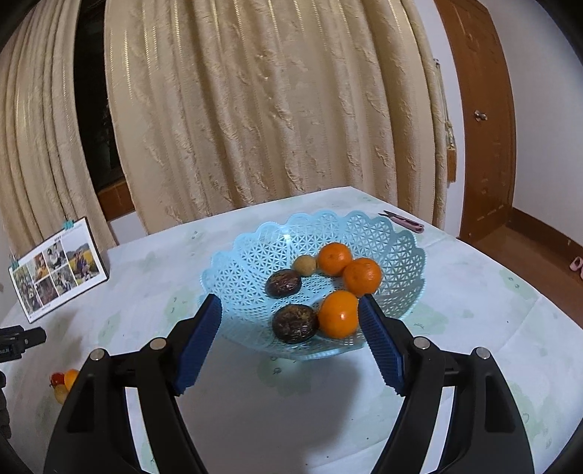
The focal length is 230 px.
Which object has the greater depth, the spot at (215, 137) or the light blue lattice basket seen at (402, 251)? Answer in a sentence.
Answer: Looking at the spot at (215, 137) and the light blue lattice basket seen at (402, 251), the one further back is the spot at (215, 137).
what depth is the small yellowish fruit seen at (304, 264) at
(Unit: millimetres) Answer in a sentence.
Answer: In camera coordinates, the small yellowish fruit seen at (304, 264) has a depth of 262 millimetres.
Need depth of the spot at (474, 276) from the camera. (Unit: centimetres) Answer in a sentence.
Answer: Looking through the camera, the spot at (474, 276) is about 20.2 centimetres away.
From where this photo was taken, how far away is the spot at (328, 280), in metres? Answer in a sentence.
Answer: The distance from the camera to the spot at (328, 280) is 0.255 metres.
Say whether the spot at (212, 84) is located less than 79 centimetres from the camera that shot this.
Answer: yes
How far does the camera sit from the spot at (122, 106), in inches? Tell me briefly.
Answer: The spot at (122, 106) is at a depth of 18.3 inches.
